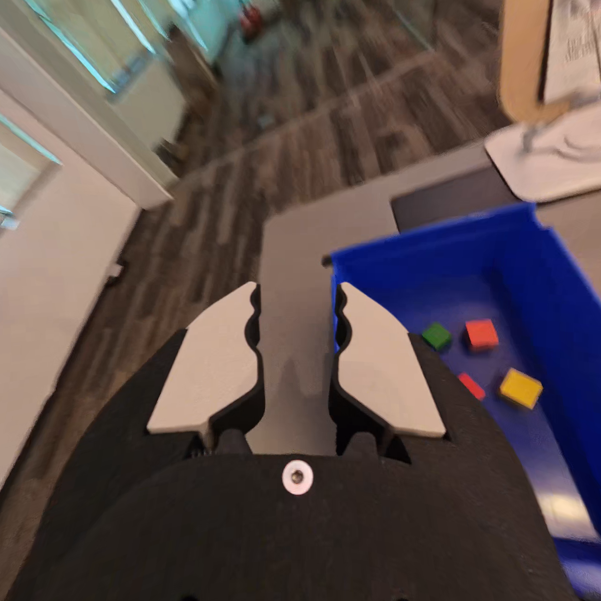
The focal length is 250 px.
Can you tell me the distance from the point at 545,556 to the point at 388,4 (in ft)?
15.076

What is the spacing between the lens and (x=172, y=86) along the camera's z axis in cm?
391.8

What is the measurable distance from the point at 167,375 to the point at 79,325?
8.983 feet

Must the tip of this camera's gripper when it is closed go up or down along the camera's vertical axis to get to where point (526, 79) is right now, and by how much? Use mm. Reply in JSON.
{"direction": "up", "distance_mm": 206}

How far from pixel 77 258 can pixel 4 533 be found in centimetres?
189.4

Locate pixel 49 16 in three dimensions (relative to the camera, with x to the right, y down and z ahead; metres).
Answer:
(-2.547, -2.887, 2.563)

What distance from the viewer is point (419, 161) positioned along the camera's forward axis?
149.5cm

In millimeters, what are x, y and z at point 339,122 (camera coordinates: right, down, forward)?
(322, -1486, 2102)

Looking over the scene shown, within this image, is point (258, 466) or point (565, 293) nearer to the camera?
point (258, 466)

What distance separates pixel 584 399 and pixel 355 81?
3.002 m

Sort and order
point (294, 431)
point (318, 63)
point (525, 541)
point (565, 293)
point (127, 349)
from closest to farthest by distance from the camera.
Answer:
1. point (525, 541)
2. point (565, 293)
3. point (294, 431)
4. point (127, 349)
5. point (318, 63)

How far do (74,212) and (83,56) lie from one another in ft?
6.679

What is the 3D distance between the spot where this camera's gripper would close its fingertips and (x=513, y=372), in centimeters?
25.2

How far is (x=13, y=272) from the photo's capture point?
1.824m

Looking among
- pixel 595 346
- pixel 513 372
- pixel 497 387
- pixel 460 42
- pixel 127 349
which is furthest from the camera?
pixel 460 42

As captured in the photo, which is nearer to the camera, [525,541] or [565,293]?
[525,541]

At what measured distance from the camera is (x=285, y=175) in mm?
2045

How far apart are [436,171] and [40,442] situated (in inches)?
103.62

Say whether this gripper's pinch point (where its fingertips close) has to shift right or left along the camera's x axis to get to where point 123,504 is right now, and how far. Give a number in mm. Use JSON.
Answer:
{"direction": "left", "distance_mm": 31}

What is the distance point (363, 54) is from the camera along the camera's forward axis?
2.527 m

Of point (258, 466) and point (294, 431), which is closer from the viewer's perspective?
point (258, 466)

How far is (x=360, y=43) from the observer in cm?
271.3

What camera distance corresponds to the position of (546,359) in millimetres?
263

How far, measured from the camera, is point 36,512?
141.7 centimetres

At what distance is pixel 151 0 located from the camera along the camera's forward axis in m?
4.099

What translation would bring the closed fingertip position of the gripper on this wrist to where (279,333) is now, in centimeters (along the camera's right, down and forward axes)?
(-3.5, 6.3, 27.9)

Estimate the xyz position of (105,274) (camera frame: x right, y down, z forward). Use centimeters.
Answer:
(-185.5, -24.6, 240.4)
